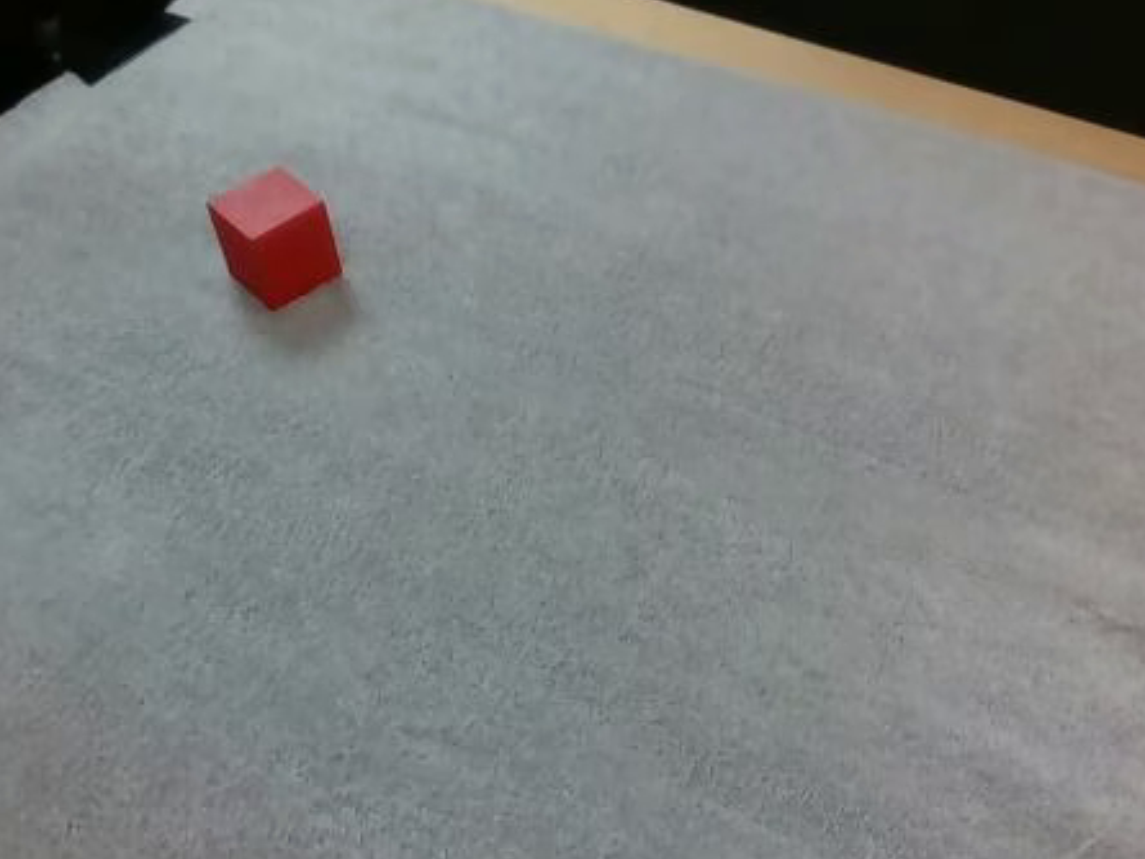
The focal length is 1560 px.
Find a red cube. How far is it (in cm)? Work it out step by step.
Position in the image: (276, 232)
Opposite edges: (248, 178), (305, 293)
Size in pixels = √((305 - 248)² + (293 - 178)²) = 128 px
Physical size ≈ 5.6 cm
Distance from the camera = focal length · physical size / size in pixels = 1560 · 5.6 / 128 = 68.2 cm
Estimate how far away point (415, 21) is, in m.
0.83
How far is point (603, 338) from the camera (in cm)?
65.8
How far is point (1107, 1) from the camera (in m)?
0.78
